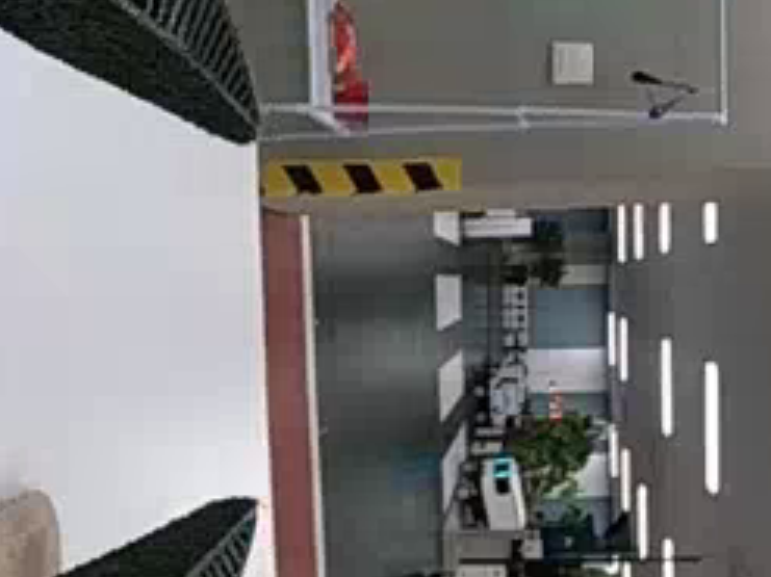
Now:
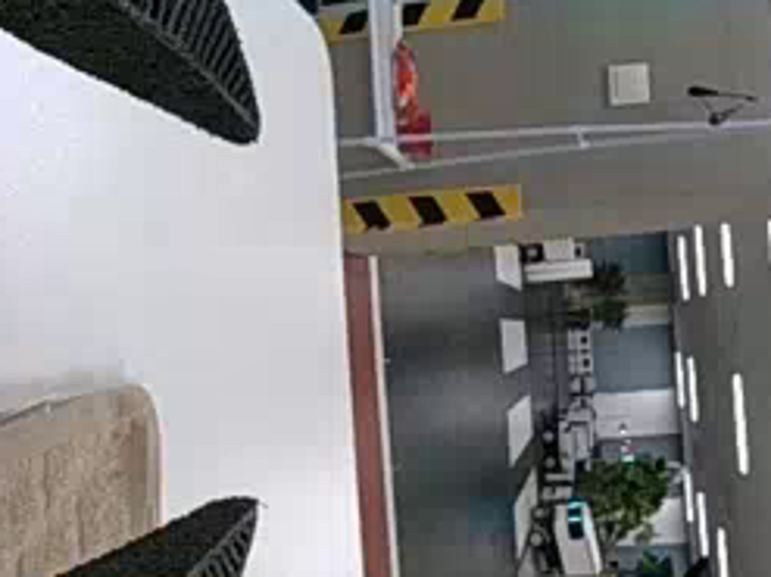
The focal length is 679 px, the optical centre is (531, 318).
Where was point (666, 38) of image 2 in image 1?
[613, 20]
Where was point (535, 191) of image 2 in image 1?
[474, 166]
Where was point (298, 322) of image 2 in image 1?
[211, 373]
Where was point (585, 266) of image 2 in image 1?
[524, 224]
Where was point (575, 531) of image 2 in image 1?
[502, 487]
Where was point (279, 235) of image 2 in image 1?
[192, 289]
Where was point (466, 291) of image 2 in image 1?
[401, 247]
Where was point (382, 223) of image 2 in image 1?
[314, 188]
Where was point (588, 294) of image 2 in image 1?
[526, 250]
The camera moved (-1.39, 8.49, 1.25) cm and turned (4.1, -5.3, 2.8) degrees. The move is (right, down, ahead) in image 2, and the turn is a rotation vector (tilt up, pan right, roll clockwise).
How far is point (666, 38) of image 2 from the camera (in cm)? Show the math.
In image 1: (613, 20)
Lens distortion: small
Without the rotation = (613, 20) rotated by (-4.1, 5.3, -2.8) degrees = (661, 67)
Disparity in y = 67 − 38 = 29 px
Pixels from centre = 67 − 318 = -251 px
Depth = (focal length × move down − pixels from centre × move ahead) ÷ disparity = (679 × 8.49 − (-251) × 1.25) ÷ 29 = (5764.71 − (-313.75)) ÷ 29 = 6078.46 ÷ 29 = 209.6 cm
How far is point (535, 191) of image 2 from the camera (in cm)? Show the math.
In image 1: (474, 166)
Lens distortion: small
Without the rotation = (474, 166) rotated by (-4.1, 5.3, -2.8) degrees = (531, 218)
Disparity in y = 218 − 191 = 27 px
Pixels from centre = 218 − 318 = -100 px
Depth = (focal length × move down − pixels from centre × move ahead) ÷ disparity = (679 × 8.49 − (-100) × 1.25) ÷ 27 = (5764.71 − (-125)) ÷ 27 = 5889.71 ÷ 27 = 218.1 cm
